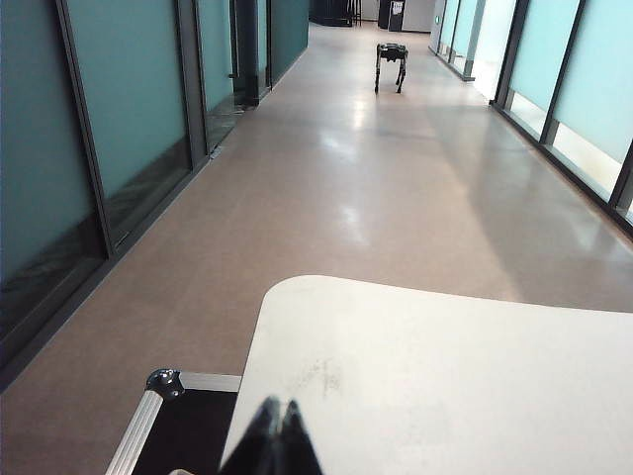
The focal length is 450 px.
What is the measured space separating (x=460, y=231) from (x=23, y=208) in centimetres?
176.0

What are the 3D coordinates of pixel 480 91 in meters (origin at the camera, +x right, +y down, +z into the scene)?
(1.757, -1.668, 5.106)

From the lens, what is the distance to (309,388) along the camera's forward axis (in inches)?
12.04

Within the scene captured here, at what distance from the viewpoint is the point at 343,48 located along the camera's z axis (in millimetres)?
6636

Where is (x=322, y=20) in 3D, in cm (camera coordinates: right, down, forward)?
(-3.3, -373.3, 770.6)

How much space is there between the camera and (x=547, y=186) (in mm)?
2760

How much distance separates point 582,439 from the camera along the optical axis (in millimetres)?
283

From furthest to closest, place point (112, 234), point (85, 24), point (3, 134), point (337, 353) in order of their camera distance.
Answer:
point (112, 234), point (85, 24), point (3, 134), point (337, 353)

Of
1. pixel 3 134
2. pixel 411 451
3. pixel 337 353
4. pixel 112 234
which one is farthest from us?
pixel 112 234

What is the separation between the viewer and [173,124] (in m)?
2.26

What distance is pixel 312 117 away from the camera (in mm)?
3855

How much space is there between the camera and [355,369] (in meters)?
0.32

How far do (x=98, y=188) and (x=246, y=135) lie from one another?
183.1 centimetres

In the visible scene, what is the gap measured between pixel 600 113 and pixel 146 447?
2928 mm

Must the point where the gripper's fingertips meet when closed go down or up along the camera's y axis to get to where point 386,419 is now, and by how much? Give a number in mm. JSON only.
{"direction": "down", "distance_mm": 77}

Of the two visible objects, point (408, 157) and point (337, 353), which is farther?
point (408, 157)

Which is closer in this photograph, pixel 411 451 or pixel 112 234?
pixel 411 451

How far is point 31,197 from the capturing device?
1.30m

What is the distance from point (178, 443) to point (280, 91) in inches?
177.85

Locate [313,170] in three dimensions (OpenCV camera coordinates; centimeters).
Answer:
(-7.4, -42.5, 279.3)

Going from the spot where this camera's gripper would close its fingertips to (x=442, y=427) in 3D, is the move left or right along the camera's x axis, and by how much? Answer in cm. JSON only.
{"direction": "right", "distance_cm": 8.4}

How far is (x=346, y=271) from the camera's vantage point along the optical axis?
5.966ft

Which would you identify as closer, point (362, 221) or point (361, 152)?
point (362, 221)

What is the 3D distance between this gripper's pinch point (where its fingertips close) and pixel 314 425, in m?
0.20

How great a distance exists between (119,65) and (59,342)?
1.03m

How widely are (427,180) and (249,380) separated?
8.413 ft

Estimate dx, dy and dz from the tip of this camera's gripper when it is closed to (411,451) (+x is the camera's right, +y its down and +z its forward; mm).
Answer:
(61, 89, 174)
